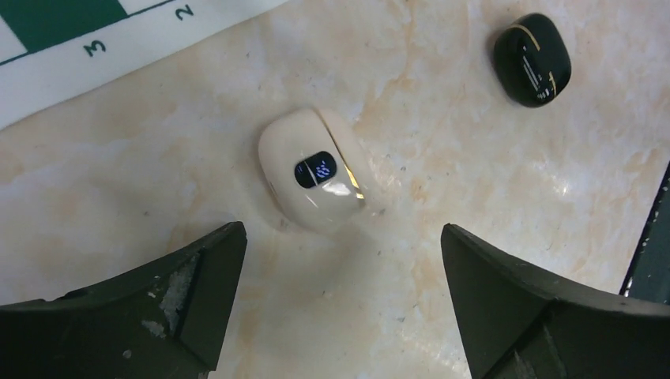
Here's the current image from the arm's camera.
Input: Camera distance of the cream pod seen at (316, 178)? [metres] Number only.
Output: 0.143
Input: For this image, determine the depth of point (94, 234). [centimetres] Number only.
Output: 13.3
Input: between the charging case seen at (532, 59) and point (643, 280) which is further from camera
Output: point (643, 280)
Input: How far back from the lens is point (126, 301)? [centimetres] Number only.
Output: 7.0
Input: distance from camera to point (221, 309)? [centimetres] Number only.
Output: 12.2
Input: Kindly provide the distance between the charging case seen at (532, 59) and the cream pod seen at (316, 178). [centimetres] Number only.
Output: 15.1
